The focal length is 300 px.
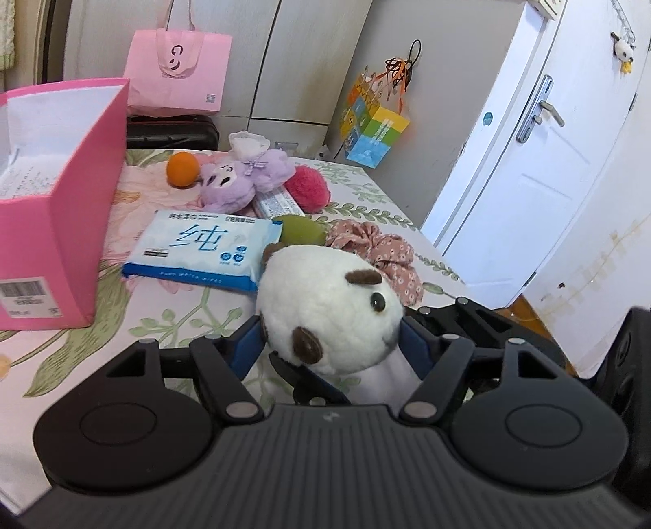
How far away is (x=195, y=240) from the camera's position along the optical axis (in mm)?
231

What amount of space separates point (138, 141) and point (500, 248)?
125.1 centimetres

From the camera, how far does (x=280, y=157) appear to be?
0.32 metres

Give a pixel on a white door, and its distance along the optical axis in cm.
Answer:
(528, 163), 75.5 cm

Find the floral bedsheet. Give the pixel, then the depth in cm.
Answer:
(162,326), 19.0 cm

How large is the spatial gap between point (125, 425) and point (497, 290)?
148.1 cm

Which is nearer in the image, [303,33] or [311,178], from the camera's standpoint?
[311,178]

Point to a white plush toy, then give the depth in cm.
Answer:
(325, 301), 12.6 cm

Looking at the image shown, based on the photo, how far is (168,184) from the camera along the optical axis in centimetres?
31.9

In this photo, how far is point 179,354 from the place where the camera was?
0.09m

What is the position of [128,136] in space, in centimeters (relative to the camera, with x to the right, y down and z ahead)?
(-55.2, -31.6, 66.2)

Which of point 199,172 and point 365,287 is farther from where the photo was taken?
point 199,172

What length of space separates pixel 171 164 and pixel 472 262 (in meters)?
1.01

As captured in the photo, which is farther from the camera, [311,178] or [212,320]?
[311,178]

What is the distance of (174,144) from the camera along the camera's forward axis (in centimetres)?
73.5

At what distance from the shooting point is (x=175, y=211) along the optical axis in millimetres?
258

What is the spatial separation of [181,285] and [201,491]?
0.21m

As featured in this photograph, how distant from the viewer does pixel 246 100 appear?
95.8 centimetres

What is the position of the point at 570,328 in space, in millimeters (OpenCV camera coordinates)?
(1226, 392, 1144)

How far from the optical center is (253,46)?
826mm

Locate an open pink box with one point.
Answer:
(53,203)
